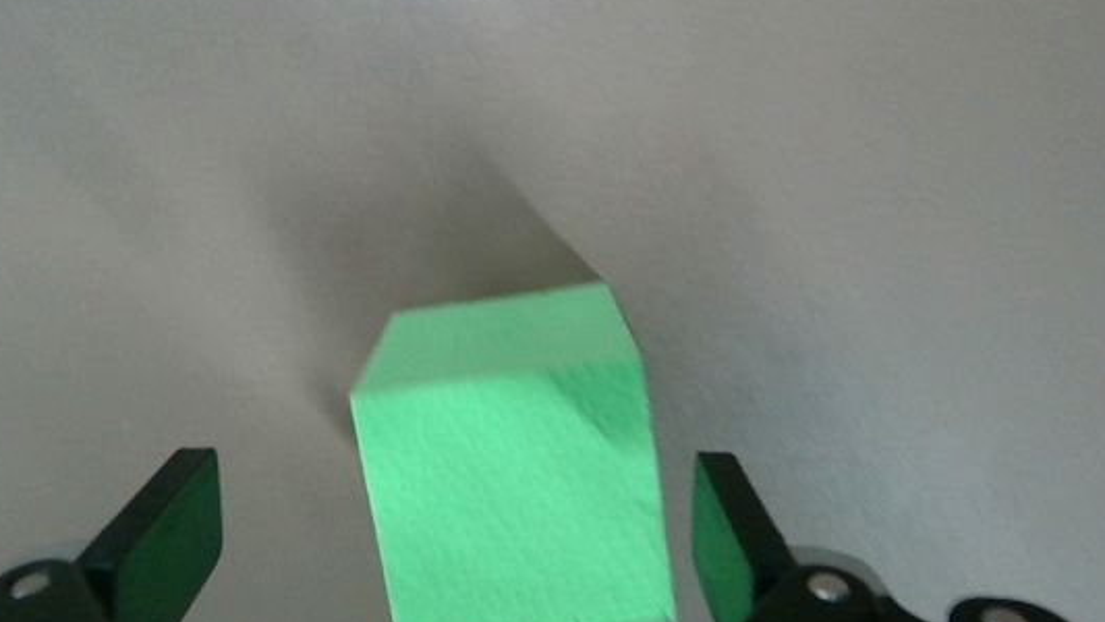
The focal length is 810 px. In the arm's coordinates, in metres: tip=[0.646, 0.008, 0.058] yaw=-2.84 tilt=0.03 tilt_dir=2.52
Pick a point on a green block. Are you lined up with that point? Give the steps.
Green block: pixel (502, 417)
Going straight down, the gripper lands at: (455, 494)
Error right in the image ≈ 0.010 m
Error up in the image ≈ 0.017 m
Image right, in the arm's axes = (cos(yaw), sin(yaw)) = (cos(-2.84), sin(-2.84)) = (-0.955, -0.297)
Image up, in the arm's axes = (-sin(yaw), cos(yaw)) = (0.297, -0.955)
Move = error right · image right + error up · image up = 0.010 · (-0.955, -0.297) + 0.017 · (0.297, -0.955) = (-0.005, -0.019) m
New position = tip + move = (0.646, 0.008) + (-0.005, -0.019) = (0.641, -0.011) m
Length of the move = √((-0.005)² + (-0.019)²) = 0.01965 m
Lined up (within 0.02 m)? 0.01965 < 0.02, so yes
